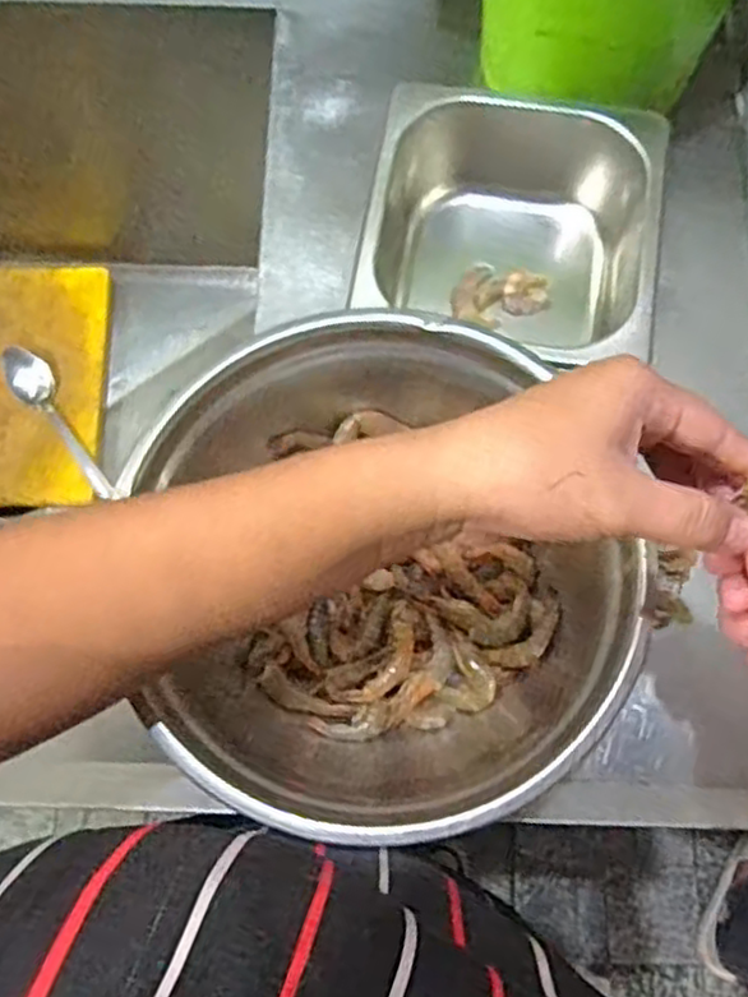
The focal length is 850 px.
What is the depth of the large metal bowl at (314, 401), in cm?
41.2
